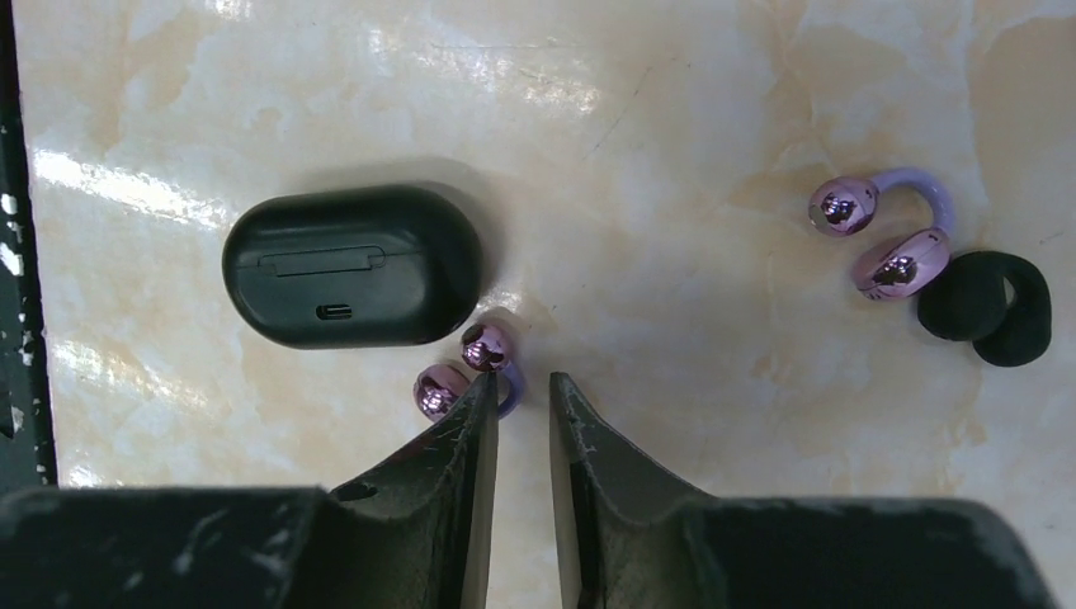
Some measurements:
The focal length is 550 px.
1. Before the grasp: does the black case at (353, 263) fit within a 2.1 in grip aperture? Answer yes or no.
yes
2. Actual length of the black case at (353, 263), please.
Estimated 2.5 in.
